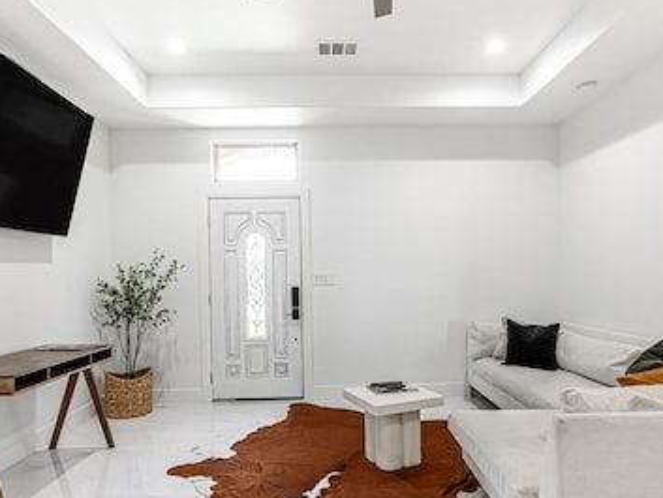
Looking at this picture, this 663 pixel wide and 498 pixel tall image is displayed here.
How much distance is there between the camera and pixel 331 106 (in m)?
5.09

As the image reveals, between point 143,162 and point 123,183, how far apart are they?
0.29 m

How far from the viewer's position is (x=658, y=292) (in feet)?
12.9

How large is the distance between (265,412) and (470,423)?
2608 mm

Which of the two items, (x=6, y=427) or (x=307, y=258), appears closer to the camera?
(x=6, y=427)

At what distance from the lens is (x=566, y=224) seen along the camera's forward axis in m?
5.60

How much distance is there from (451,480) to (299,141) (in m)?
3.63

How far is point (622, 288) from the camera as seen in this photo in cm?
445

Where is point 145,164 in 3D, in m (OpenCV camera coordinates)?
(-1.82, -0.82, 5.73)

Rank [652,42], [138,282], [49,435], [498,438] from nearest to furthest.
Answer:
[498,438]
[652,42]
[49,435]
[138,282]

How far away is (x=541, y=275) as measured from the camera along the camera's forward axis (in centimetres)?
575

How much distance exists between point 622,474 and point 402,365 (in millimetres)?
3898

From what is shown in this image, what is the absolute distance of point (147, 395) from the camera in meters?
5.17

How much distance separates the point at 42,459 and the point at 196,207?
8.67 ft

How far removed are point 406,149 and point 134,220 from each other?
9.14ft

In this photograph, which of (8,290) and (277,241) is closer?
(8,290)

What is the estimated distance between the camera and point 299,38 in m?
4.33

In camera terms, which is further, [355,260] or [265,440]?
[355,260]

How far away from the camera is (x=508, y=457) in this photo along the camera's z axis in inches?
95.7

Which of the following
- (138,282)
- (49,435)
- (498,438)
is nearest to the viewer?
(498,438)

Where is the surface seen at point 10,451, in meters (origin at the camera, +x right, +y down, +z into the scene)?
(-2.13, 1.35, 3.81)

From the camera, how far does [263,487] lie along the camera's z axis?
327cm

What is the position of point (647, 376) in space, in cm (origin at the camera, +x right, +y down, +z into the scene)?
(162, 66, 288)
